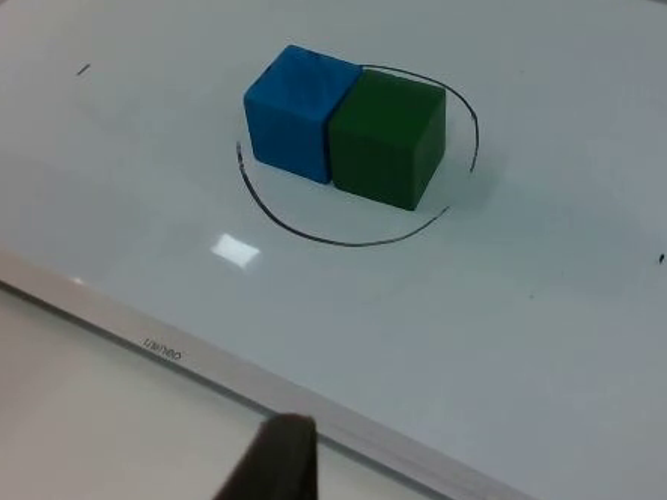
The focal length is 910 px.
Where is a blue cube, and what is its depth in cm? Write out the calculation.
Location: (298, 110)
Edges: (278, 168), (312, 52)
Size in pixels = sqrt((312 - 278)**2 + (168 - 52)**2) = 121 px
Physical size ~ 6.7 cm
Distance from the camera = focal length * physical size / size in pixels = 910 * 6.7 / 121 = 50.4 cm
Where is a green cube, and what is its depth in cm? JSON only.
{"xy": [390, 139], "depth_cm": 46.5}
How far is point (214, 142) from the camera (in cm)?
54.6
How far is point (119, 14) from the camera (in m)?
0.637
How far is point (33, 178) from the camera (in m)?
0.537
